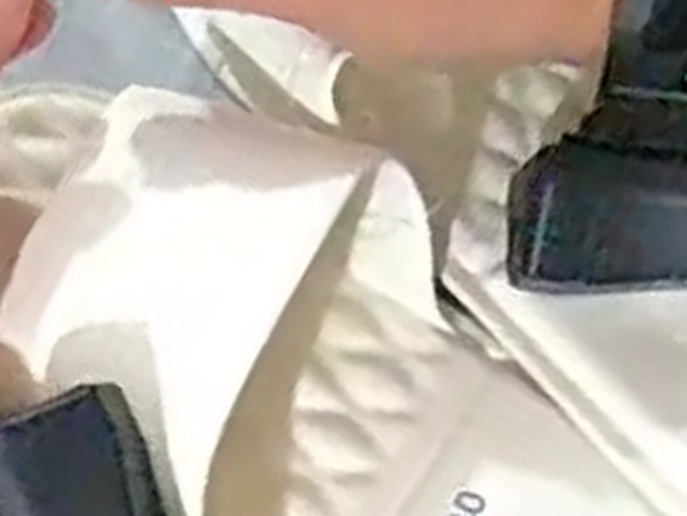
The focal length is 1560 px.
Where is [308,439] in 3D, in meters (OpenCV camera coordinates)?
(-0.008, 0.042, 0.360)

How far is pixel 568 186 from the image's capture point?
35.0 centimetres

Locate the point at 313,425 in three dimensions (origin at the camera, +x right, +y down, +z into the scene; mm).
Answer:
(-7, 39, 362)

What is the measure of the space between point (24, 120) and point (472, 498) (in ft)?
0.50

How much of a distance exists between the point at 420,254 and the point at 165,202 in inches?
2.46

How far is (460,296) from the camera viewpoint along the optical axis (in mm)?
376

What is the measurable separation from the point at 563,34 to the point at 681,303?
2.91 inches

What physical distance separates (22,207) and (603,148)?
0.478ft

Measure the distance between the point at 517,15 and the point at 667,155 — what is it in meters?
0.05

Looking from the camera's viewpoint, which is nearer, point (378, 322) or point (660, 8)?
point (660, 8)

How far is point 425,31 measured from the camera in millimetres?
334

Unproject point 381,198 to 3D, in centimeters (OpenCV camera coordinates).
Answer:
(0.9, -1.4, 36.4)

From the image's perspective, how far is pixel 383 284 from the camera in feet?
1.23

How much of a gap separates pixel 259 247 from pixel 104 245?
0.04 meters

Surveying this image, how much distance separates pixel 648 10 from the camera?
1.084 feet

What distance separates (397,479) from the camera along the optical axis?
0.35 m

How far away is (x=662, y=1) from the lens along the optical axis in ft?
1.08

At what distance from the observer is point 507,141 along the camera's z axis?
39.9cm

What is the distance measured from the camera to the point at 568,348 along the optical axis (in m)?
0.36
